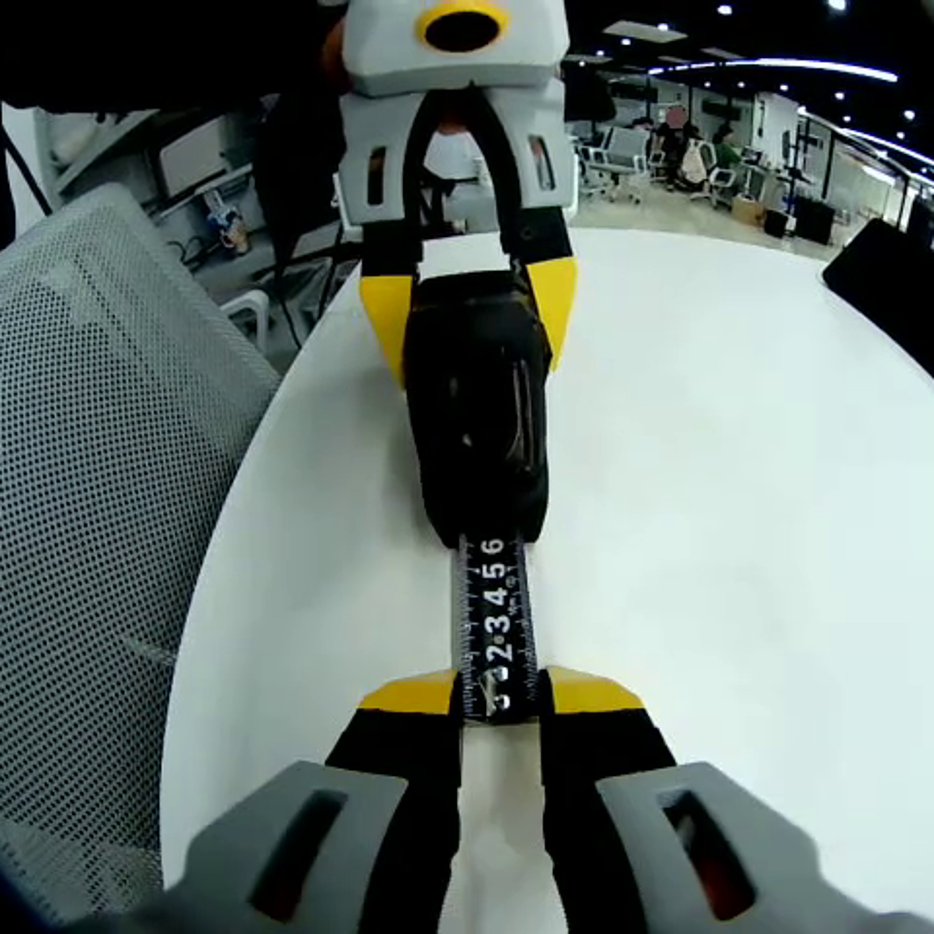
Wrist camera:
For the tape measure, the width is 2.4cm.
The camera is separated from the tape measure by 13.3cm.
